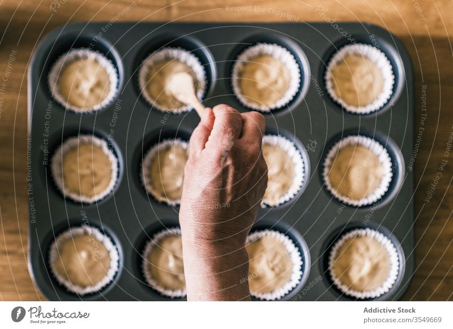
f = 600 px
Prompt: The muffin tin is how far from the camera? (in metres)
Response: 0.548

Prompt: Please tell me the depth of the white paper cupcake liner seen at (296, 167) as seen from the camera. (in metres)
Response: 0.564

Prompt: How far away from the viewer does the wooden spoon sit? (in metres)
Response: 0.559

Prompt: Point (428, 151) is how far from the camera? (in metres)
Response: 0.574

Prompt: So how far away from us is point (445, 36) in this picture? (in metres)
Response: 0.579

